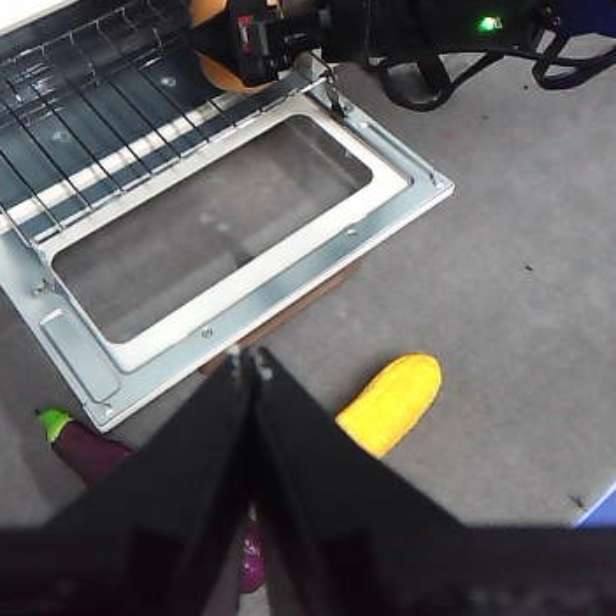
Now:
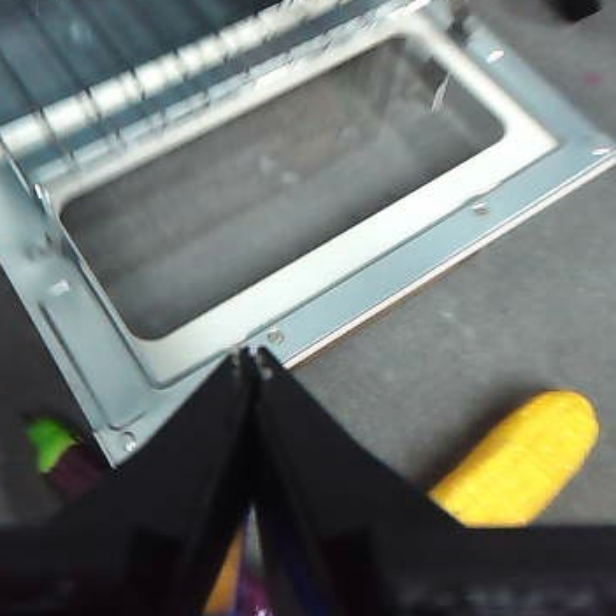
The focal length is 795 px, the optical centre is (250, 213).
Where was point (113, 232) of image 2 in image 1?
[91, 274]
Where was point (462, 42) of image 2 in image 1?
[340, 118]
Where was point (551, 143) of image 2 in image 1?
[405, 182]
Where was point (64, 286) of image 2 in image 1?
[57, 313]
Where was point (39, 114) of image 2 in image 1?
[34, 197]
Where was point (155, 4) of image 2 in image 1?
[115, 110]
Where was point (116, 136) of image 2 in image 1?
[90, 206]
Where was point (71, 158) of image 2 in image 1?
[58, 225]
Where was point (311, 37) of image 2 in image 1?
[228, 125]
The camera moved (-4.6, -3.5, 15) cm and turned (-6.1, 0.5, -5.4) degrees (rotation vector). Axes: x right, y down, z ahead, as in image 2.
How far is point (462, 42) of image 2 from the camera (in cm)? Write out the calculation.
In image 1: (340, 118)
Lens distortion: small
Corrected for the turn = (340, 118) rotated by (6.1, -0.5, 5.4) degrees = (347, 40)
Parallax in x = 347 − 462 = -115 px
Pixels from centre = 347 − 250 = 97 px
Depth = (focal length × move right − pixels from centre × move ahead) / parallax = (795 × (-4.6) − 97 × 15) / (-115) = (-3657 − 1455) / (-115) = -5112 / (-115) = 44.5 cm
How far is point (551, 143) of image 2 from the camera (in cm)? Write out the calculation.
In image 1: (405, 182)
Lens distortion: small
Corrected for the turn = (405, 182) rotated by (6.1, -0.5, 5.4) degrees = (405, 111)
Parallax in x = 405 − 551 = -146 px
Pixels from centre = 405 − 250 = 155 px
Depth = (focal length × move right − pixels from centre × move ahead) / parallax = (795 × (-4.6) − 155 × 15) / (-146) = (-3657 − 2325) / (-146) = -5982 / (-146) = 41.0 cm
